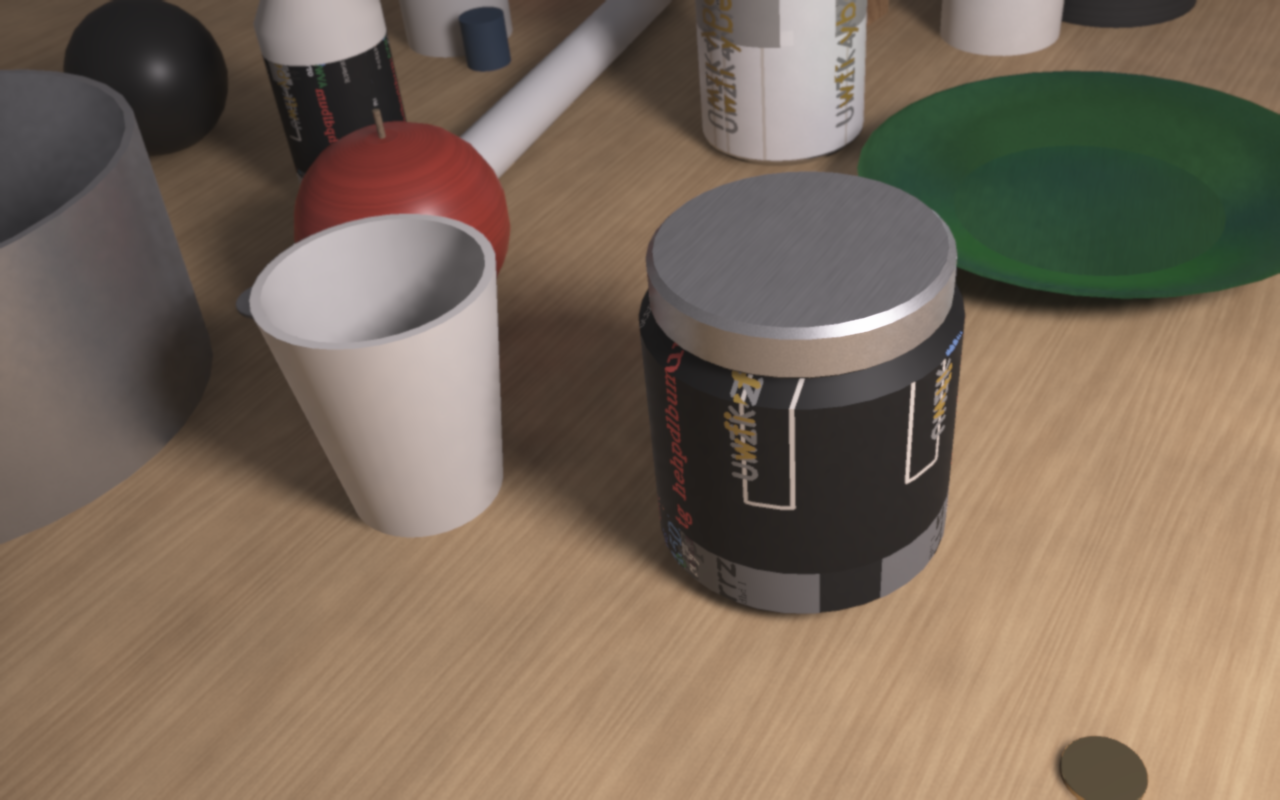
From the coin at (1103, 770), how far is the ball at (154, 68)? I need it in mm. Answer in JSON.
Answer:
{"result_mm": 491}
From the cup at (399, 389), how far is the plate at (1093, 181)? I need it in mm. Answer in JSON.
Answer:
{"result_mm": 317}
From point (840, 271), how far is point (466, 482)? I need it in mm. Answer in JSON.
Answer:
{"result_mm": 138}
